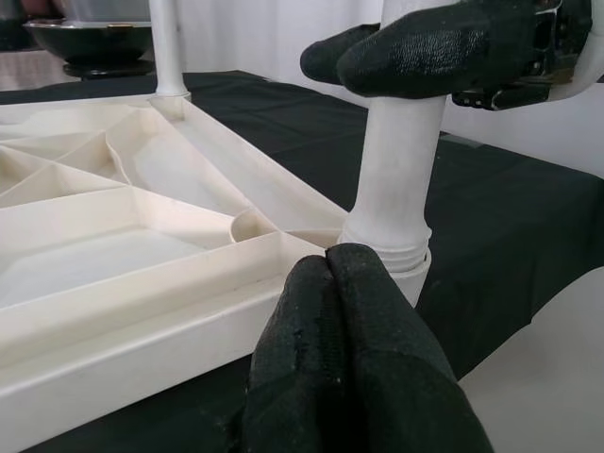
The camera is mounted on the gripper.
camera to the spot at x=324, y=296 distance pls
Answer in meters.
0.073 meters.
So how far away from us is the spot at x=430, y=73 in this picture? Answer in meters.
0.142 meters.
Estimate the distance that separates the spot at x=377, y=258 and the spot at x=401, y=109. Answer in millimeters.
88 millimeters.
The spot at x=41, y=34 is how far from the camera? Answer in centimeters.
95.0 centimeters.
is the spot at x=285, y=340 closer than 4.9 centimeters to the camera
No.
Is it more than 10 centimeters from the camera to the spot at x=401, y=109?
Yes.
